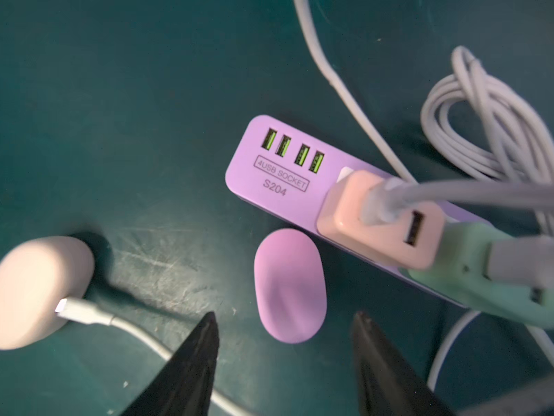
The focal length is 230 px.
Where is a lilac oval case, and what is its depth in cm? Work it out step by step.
Pixel: (289, 280)
Edges: (255, 290), (325, 281)
Apparent size = √((325 − 255)² + (290 − 281)²) = 71 px
Real size ≈ 4.1 cm
Depth = focal length × real size ÷ apparent size = 230 × 4.1 ÷ 71 = 13.3 cm
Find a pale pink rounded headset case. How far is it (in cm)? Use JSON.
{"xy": [27, 288], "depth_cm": 12.9}
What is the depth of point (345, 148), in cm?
17.3
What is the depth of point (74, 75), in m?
0.176
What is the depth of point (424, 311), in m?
0.158
